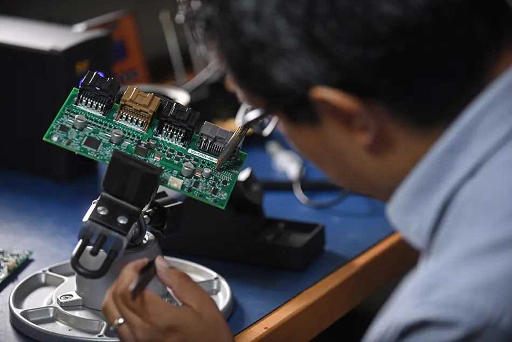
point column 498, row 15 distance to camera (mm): 632
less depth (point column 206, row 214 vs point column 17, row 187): point column 206, row 214
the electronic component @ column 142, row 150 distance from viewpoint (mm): 795
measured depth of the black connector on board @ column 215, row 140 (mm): 794
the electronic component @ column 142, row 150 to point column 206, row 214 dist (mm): 109
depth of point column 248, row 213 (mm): 891
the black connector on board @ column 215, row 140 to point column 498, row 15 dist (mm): 256
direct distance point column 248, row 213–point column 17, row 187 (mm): 283
